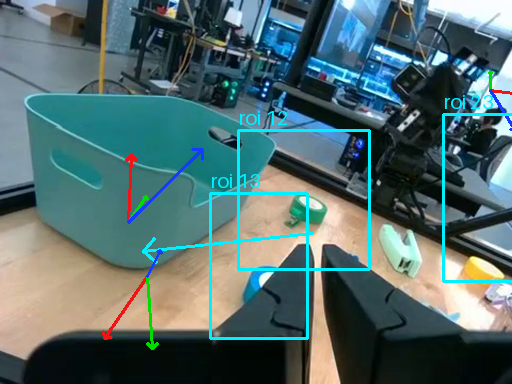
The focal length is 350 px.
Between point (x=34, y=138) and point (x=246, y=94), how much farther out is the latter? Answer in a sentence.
The depth of point (x=246, y=94) exceeds that of point (x=34, y=138) by 433.5 cm.
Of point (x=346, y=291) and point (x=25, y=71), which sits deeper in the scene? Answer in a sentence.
Comparing how far point (x=346, y=291) and point (x=25, y=71) are from the camera, the farther is point (x=25, y=71).
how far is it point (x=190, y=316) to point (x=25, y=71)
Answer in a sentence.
The distance of point (x=190, y=316) from point (x=25, y=71) is about 370.6 cm.
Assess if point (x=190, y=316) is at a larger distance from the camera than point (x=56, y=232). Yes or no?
no
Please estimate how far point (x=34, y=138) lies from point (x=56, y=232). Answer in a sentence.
The segment joining point (x=34, y=138) and point (x=56, y=232) has a length of 9.2 cm.
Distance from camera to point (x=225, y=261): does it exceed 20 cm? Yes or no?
yes
